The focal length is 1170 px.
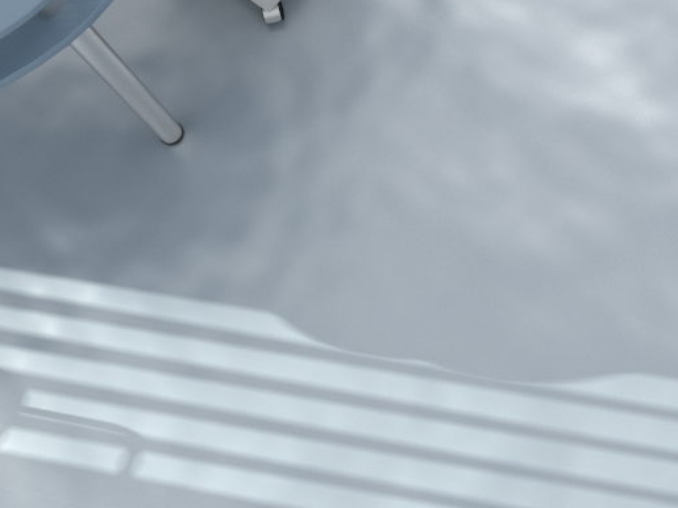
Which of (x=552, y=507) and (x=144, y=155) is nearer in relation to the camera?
(x=552, y=507)

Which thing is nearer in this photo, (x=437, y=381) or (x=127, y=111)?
(x=437, y=381)

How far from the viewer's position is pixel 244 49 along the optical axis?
2.93 metres

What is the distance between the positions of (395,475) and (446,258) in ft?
1.65

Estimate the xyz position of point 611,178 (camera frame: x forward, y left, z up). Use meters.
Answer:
(2.70, -0.64, 0.18)

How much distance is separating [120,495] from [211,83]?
3.26 ft

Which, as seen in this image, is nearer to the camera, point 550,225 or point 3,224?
point 550,225

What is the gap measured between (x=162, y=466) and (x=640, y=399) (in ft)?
3.55

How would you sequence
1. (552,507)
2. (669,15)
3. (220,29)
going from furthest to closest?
(220,29)
(669,15)
(552,507)

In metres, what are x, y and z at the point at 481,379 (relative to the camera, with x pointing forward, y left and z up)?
(2.65, -0.32, -0.28)

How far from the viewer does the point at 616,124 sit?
2732mm

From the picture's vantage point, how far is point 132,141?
2921 mm

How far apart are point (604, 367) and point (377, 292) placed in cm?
55

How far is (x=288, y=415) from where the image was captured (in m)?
2.71

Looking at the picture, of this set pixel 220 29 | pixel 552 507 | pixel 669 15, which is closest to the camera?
pixel 552 507

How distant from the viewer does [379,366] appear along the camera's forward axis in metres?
2.70

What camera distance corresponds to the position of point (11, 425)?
110 inches

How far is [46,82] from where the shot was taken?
2.99m

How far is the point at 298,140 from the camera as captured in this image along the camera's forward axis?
285 cm

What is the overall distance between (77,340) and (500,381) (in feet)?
3.26

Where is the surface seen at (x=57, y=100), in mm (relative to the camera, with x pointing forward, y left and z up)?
(2977, 700, 385)

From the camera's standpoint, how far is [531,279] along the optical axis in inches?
106

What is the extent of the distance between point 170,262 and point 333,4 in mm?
755
